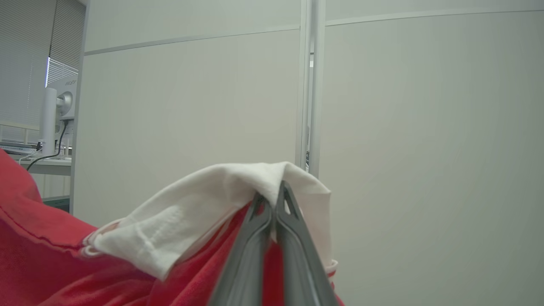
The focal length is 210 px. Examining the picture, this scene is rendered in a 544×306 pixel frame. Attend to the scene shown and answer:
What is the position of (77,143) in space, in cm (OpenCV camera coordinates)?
(-85.4, -12.0, 90.0)

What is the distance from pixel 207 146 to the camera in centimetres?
76.3

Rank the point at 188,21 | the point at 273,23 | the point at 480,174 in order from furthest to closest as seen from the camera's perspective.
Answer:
the point at 188,21
the point at 273,23
the point at 480,174

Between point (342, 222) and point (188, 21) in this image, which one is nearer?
point (342, 222)

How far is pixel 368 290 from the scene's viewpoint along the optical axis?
617 mm

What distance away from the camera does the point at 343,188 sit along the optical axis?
64.7 centimetres

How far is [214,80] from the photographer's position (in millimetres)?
772

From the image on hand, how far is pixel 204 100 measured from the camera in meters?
0.777

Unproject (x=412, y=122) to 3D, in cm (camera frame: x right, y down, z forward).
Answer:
(41.2, -14.0, 60.4)

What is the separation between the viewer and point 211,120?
76.5 cm

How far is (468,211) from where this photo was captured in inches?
21.96

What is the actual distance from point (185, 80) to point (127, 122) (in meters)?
0.305

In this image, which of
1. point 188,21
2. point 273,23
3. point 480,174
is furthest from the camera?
point 188,21

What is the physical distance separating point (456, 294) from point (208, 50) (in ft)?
3.662

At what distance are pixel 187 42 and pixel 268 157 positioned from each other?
0.570 meters

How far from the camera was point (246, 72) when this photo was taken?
744 mm

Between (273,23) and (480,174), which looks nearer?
(480,174)

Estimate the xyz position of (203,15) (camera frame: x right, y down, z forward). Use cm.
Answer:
(-26.4, -60.3, 80.7)

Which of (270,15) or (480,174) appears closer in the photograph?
(480,174)

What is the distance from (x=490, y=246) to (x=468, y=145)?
0.281 metres

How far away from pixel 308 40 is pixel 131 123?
2.473 ft

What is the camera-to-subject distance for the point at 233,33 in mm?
770

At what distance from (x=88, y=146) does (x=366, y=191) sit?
1124mm
